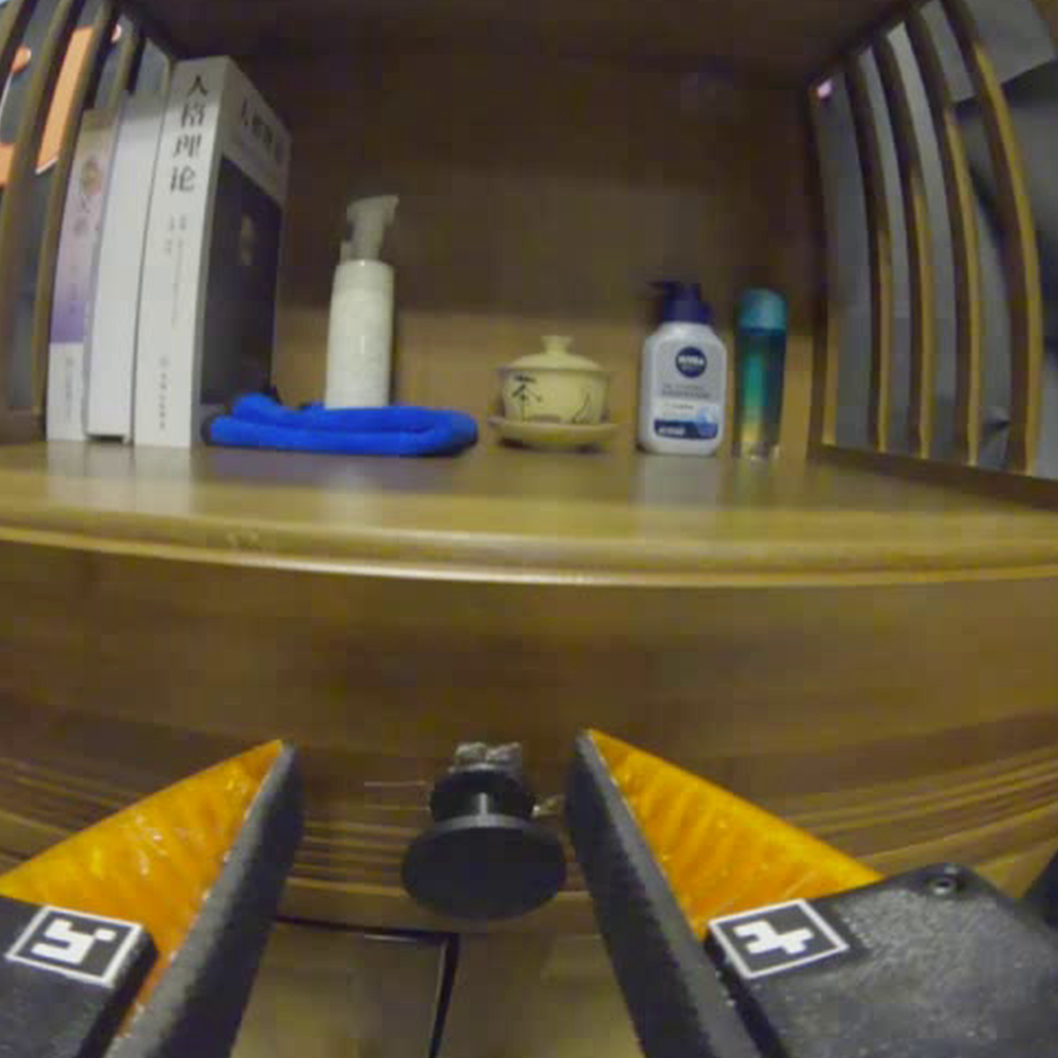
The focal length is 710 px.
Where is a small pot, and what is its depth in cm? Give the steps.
Pixel: (549, 385)
Edges: (498, 375), (606, 382)
Apparent size = sqrt((606 - 498)^2 + (382 - 375)^2) = 108 px
Actual size ≈ 6.9 cm
Depth = focal length * actual size / apparent size = 710 * 6.9 / 108 = 45.4 cm
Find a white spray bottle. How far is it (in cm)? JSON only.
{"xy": [363, 286], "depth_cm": 46.8}
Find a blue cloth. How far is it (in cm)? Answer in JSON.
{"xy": [391, 429], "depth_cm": 37.9}
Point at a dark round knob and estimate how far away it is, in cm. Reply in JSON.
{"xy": [479, 868], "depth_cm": 12.5}
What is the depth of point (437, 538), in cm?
17.3
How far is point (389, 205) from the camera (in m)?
0.473
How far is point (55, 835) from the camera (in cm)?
17.3
